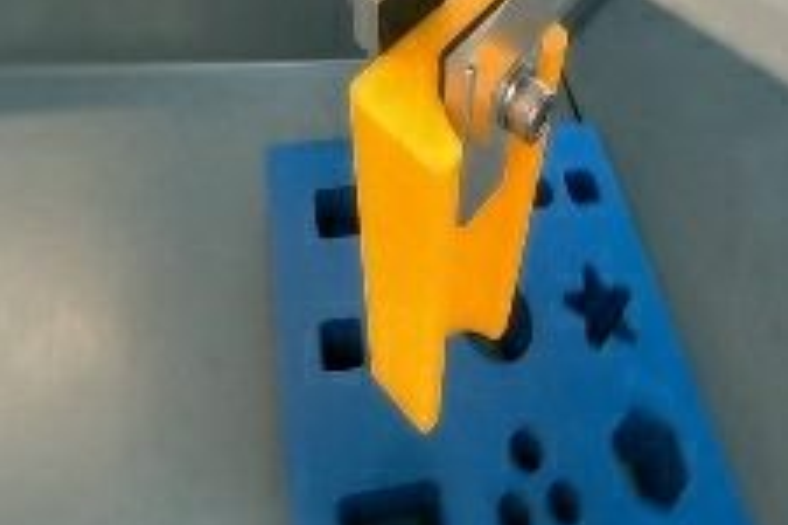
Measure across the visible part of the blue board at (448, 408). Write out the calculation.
Actual span: about 22.6 cm
Opposite edges: (281, 421), (694, 391)
Span in the image = sqrt((694 - 281)^2 + (421 - 391)^2) = 414 px
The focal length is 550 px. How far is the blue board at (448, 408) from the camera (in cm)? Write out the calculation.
Distance = focal length * actual span / span in the image = 550 * 22.6 / 414 = 30.0 cm
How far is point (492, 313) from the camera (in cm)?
19.2
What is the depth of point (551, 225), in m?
0.34
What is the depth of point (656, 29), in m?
0.42
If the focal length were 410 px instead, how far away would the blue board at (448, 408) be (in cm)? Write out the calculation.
Distance = focal length * actual span / span in the image = 410 * 22.6 / 414 = 22.4 cm
